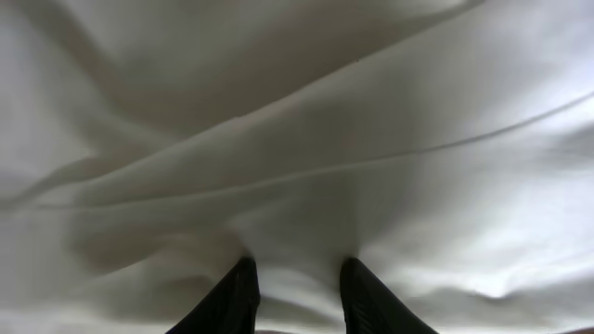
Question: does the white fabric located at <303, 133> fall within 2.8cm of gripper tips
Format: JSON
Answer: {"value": false}

